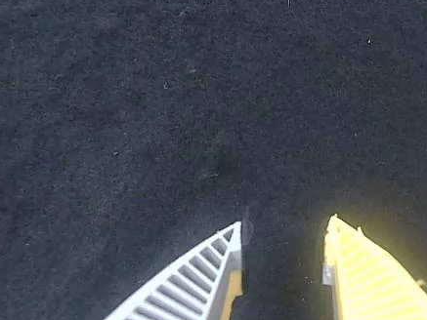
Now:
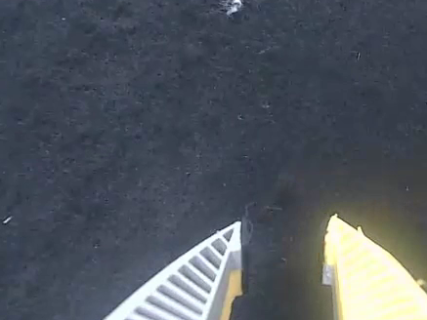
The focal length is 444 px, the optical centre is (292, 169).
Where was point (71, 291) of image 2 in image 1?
[7, 293]
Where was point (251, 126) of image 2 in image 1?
[180, 94]
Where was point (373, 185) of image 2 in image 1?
[319, 136]
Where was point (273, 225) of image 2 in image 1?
[216, 194]
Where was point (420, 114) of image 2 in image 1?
[362, 55]
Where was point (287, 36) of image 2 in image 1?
out of view
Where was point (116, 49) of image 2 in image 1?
[21, 35]
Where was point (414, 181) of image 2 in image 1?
[362, 125]
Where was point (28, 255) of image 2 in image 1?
out of view
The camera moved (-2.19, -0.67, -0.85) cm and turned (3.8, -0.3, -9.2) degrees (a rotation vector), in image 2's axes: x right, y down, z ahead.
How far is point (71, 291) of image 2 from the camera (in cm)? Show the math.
Match in image 1: (7, 293)
Lens distortion: small
Without the rotation = (7, 293) rotated by (-3.8, 0.3, 9.2) degrees = (-13, 277)
Disparity in x = -13 − 71 = -84 px
Pixels from centre = -13 − 292 = -305 px
Depth = (focal length × move right − pixels from centre × move ahead) ÷ disparity = (444 × (-2.19) − (-305) × (-0.85)) ÷ (-84) = (-972.36 − 259.25) ÷ (-84) = -1231.61 ÷ (-84) = 14.7 cm
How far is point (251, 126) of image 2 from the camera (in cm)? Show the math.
Match in image 1: (180, 94)
Lens distortion: small
Without the rotation = (180, 94) rotated by (-3.8, 0.3, 9.2) degrees = (195, 107)
Disparity in x = 195 − 251 = -56 px
Pixels from centre = 195 − 292 = -97 px
Depth = (focal length × move right − pixels from centre × move ahead) ÷ disparity = (444 × (-2.19) − (-97) × (-0.85)) ÷ (-56) = (-972.36 − 82.45) ÷ (-56) = -1054.81 ÷ (-56) = 18.8 cm
